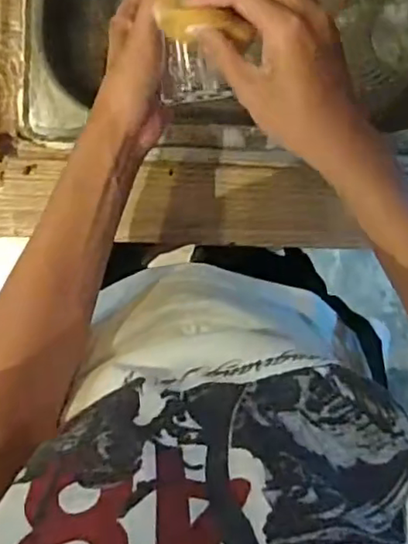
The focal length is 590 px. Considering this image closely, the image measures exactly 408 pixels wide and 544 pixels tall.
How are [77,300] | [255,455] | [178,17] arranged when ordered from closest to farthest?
[255,455]
[178,17]
[77,300]

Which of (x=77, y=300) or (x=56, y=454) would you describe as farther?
(x=77, y=300)

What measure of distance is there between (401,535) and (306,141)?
23.0 cm

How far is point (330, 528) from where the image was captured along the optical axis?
30.5cm

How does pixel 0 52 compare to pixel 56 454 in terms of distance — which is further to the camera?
pixel 0 52

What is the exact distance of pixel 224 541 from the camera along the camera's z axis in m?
0.297

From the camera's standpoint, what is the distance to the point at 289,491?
1.072 ft

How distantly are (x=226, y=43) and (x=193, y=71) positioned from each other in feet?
0.197

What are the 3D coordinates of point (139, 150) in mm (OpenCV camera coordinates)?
(-51, -100, 467)

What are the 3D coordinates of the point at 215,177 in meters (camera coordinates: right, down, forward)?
(0.012, -0.098, 0.588)

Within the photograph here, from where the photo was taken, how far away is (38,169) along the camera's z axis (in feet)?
1.876

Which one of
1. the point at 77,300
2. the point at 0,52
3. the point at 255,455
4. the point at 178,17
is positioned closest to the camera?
the point at 255,455

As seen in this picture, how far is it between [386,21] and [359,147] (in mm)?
209

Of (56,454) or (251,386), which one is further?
(251,386)

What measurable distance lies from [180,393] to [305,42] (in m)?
0.244

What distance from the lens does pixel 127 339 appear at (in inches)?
19.12

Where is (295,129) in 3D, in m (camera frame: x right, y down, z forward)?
(0.063, -0.099, 0.393)

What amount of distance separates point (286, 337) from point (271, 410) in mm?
118

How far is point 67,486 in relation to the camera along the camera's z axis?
32.9 cm

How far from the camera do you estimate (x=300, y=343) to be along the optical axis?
1.669 ft

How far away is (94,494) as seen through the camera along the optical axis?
1.056ft

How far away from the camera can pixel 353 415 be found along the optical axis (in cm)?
38.9

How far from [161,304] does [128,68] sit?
0.188 m
